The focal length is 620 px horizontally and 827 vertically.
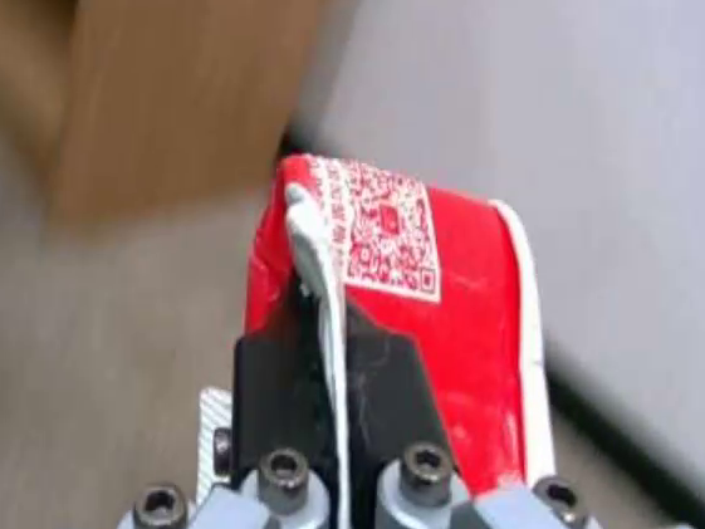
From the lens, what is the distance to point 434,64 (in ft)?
2.421

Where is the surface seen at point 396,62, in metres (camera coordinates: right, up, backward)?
(0.049, 0.180, -0.758)

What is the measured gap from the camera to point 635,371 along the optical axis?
2.225ft

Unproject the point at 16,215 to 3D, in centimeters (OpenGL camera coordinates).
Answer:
(-29.3, 3.4, -49.8)

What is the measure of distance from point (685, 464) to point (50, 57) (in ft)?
2.323

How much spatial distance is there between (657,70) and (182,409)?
1.656 ft

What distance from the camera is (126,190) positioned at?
568 millimetres

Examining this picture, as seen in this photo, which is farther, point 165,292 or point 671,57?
point 671,57

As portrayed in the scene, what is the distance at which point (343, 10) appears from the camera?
2.559 ft

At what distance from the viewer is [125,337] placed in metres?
0.466

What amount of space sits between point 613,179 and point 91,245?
0.516 meters

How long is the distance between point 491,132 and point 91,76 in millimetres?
435

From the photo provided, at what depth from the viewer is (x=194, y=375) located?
47.7cm

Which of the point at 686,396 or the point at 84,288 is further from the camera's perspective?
the point at 686,396

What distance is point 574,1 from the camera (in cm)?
66.3

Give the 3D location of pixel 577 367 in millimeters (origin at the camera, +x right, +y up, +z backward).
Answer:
(242, -86, -706)

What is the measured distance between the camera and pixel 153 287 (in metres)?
0.527

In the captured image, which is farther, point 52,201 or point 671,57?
point 671,57

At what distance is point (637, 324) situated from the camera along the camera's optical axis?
2.204 feet

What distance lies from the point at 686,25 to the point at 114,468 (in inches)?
22.87

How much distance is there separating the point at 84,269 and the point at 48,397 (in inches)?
5.12
